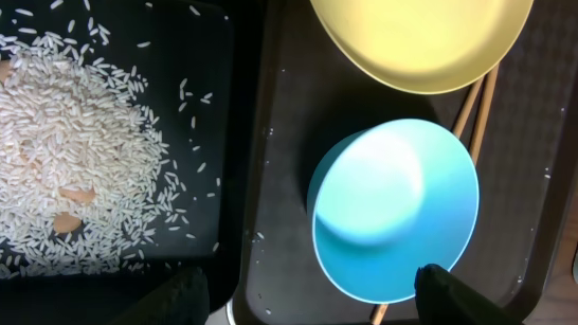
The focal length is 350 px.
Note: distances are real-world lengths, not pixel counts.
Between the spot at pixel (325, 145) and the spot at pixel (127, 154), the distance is 12 centimeters.
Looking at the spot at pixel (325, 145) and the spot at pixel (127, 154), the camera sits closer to the spot at pixel (127, 154).
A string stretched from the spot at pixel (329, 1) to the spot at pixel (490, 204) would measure 22 centimeters.
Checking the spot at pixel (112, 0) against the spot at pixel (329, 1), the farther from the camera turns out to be the spot at pixel (329, 1).
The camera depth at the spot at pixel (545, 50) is 28 centimeters.
